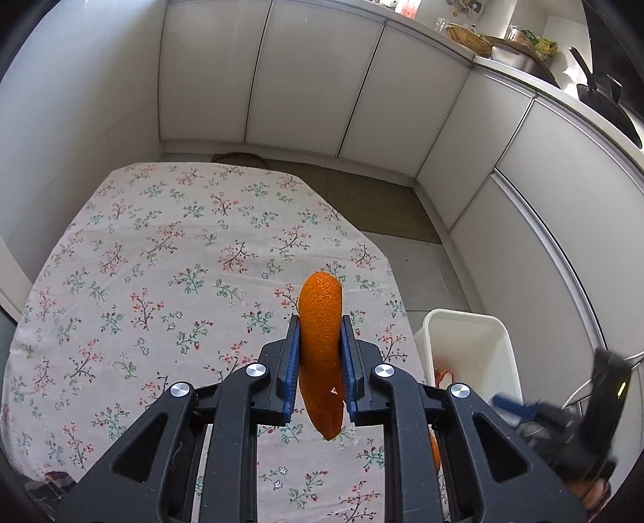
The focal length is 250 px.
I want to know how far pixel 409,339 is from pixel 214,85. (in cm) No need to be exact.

100 cm

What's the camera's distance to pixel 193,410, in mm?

60 mm

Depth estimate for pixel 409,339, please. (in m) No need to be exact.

0.33 m

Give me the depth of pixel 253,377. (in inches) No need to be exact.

3 in

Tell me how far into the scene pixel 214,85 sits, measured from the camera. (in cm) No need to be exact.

69 cm

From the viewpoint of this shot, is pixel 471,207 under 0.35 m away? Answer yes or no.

no

